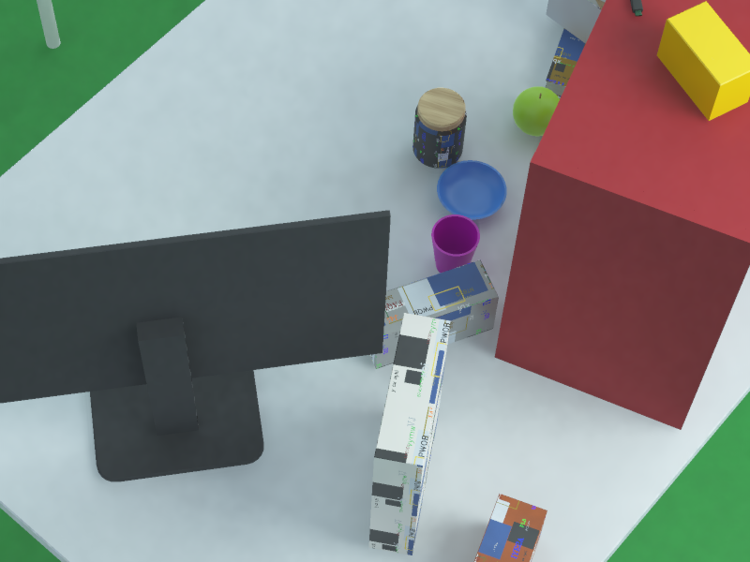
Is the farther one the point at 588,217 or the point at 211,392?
the point at 211,392

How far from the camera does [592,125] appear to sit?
2013 millimetres

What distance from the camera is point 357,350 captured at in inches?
89.11

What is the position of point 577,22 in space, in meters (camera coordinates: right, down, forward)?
(0.299, -0.383, 2.613)

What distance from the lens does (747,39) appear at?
6.817 ft

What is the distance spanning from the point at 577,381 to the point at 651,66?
49.7 centimetres

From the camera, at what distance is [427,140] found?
2.495m

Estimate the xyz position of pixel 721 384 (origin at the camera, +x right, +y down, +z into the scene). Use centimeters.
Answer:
(46.9, 14.0, 239.5)

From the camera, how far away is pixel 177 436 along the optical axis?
2.327 m

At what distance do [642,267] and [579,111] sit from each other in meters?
0.200

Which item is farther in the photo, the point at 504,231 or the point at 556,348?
the point at 504,231

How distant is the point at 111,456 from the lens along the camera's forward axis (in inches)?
90.97

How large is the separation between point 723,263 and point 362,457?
0.586 meters

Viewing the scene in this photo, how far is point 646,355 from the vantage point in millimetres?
2234

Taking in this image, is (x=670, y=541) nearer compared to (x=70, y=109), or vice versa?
(x=670, y=541)

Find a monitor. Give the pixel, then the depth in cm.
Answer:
[188, 332], 214.8 cm

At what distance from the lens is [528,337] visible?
232.2cm

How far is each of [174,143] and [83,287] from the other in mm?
590

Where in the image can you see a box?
[442, 300]
